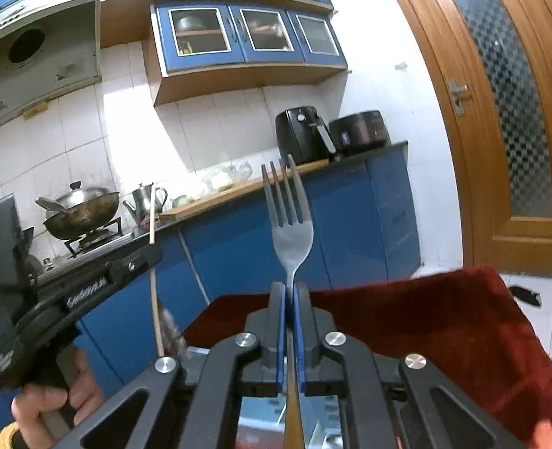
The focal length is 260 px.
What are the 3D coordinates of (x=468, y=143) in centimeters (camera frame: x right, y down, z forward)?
(95.2, -40.3, 98.6)

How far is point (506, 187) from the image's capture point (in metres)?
0.886

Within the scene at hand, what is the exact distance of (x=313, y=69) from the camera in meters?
1.254

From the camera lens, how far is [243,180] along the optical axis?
106.5cm

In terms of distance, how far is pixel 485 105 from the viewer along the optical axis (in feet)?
2.713

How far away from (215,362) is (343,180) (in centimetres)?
104.2

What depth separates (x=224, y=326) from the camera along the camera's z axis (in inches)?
17.93

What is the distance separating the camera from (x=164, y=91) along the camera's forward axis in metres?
0.954

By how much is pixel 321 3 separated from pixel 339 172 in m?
1.128

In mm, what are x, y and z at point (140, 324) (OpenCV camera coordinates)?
(-389, 283, 630)

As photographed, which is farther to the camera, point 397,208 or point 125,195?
point 397,208

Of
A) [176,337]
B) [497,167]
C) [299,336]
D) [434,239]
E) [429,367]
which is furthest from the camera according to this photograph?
[434,239]

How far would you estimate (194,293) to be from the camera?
2.365 ft

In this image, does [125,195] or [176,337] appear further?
[125,195]

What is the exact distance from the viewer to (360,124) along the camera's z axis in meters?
1.226

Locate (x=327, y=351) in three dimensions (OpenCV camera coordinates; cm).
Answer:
(1.6, 4.1, 7.5)

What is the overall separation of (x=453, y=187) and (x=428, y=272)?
1.803ft

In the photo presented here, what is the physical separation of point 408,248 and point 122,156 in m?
1.573

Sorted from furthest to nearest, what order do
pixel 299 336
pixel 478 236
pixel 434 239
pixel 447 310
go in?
1. pixel 434 239
2. pixel 478 236
3. pixel 447 310
4. pixel 299 336

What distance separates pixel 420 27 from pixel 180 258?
4.940 ft

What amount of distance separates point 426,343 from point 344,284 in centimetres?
82.2

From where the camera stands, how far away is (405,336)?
0.285m

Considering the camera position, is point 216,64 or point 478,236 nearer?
point 216,64
